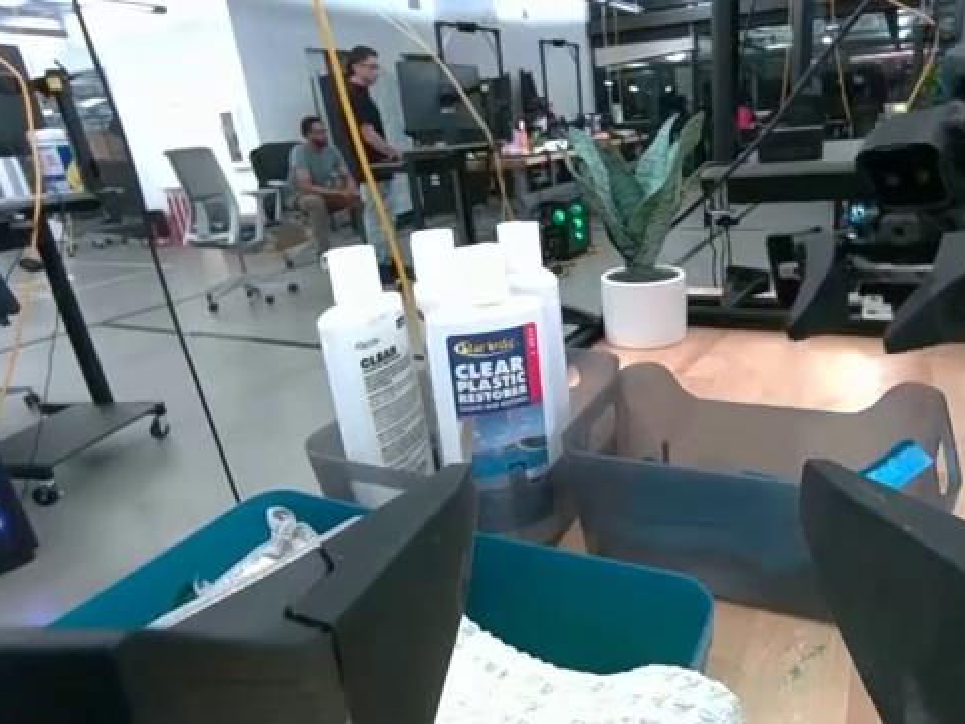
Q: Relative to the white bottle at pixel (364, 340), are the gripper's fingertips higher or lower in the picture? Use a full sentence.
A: In the picture, the gripper's fingertips appear lower than the white bottle at pixel (364, 340).
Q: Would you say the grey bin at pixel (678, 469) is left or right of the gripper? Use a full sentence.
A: Horizontally, the grey bin at pixel (678, 469) is offset from the gripper to the right.
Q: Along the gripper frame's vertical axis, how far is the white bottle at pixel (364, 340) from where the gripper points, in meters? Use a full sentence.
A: The up/down offset of the white bottle at pixel (364, 340) from the tool axis, in the gripper's frame, is 0.052 m down.
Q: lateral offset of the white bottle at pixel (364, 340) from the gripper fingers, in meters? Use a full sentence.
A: The horizontal offset in the image from the tool tip to the white bottle at pixel (364, 340) is 0.127 m left.
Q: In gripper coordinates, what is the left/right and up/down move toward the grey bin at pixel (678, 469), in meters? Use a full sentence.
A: To line the gripper up with the grey bin at pixel (678, 469) in its own frame, it should move 0.039 m right and 0.096 m down.
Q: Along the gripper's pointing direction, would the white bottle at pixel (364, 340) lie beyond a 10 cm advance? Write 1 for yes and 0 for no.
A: 1
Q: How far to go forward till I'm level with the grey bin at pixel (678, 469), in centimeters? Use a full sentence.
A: Projected onto the approach axis, the distance from the fingertips to the grey bin at pixel (678, 469) comes to 18.0 cm.
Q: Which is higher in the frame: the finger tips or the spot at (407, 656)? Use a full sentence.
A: In the frame, the finger tips appear higher than the spot at (407, 656).
